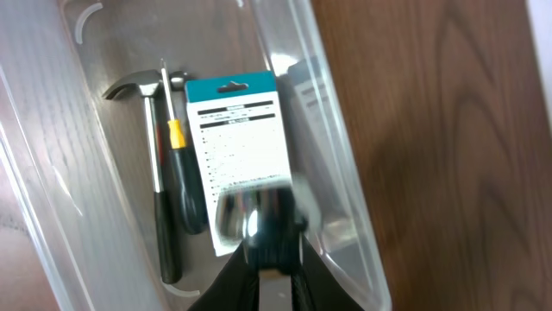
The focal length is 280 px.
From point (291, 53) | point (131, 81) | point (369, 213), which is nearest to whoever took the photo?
point (131, 81)

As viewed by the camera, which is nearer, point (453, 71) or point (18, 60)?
point (18, 60)

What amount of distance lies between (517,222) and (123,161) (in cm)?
43.1

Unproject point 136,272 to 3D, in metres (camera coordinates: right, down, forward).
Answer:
(-0.124, 0.107, 0.251)

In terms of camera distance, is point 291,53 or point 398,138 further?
point 398,138

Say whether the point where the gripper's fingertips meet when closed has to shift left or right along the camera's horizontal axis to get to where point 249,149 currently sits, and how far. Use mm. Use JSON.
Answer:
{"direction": "left", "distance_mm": 20}

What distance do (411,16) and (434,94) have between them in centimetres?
8.5

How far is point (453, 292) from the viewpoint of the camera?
0.313m

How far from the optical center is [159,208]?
24.0 centimetres

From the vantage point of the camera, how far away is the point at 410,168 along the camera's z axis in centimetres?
29.7

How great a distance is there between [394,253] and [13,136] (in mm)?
373

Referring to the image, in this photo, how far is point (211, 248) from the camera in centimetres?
25.8

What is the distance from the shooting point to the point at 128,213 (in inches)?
9.76

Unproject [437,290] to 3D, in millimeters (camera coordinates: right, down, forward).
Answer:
(183, 152, 309)

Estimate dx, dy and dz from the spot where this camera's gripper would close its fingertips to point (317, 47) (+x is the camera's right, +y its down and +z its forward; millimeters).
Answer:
(28, -102, 81)

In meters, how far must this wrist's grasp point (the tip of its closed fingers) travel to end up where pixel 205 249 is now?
0.182

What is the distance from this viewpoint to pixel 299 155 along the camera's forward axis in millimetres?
275

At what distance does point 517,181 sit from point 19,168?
0.507 m

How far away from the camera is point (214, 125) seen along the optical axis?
0.763 ft

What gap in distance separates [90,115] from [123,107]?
0.029 meters

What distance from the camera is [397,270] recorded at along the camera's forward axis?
29.9 cm

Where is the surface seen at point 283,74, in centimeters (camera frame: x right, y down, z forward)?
(1.0, -7.6, 26.9)

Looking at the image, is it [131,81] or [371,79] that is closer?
[131,81]

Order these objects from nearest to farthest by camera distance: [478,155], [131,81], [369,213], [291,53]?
[131,81], [291,53], [369,213], [478,155]

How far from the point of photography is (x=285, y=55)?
10.58 inches

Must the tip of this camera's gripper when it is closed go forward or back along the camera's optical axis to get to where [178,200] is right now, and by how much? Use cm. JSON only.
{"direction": "forward", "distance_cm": 14.4}

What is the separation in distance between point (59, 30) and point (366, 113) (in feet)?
0.948
